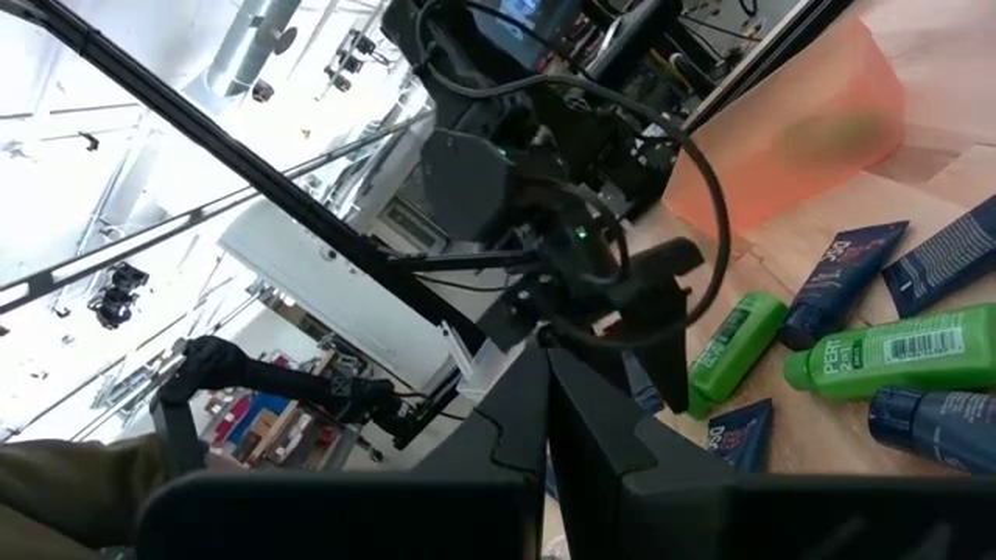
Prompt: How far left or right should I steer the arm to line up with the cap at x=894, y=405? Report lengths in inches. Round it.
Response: 7 in right, more or less.

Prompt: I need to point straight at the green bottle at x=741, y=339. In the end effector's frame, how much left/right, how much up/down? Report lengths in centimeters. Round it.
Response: It's 15 cm right and 10 cm down.

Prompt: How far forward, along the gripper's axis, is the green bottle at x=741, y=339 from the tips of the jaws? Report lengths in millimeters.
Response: Something like 208 mm.

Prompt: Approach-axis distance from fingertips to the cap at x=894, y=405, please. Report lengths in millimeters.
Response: Roughly 93 mm.

